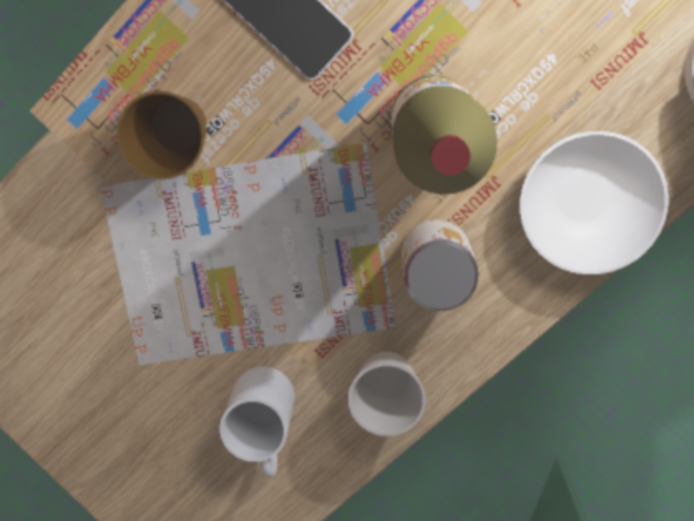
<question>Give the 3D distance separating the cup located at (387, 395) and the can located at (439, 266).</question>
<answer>approximately 21 cm</answer>
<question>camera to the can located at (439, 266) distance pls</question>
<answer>approximately 106 cm</answer>
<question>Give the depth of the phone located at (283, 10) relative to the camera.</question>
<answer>approximately 110 cm</answer>
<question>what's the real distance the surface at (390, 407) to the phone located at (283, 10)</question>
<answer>approximately 45 cm</answer>
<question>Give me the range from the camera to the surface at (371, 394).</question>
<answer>approximately 120 cm</answer>
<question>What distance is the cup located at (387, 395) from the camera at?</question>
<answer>approximately 120 cm</answer>
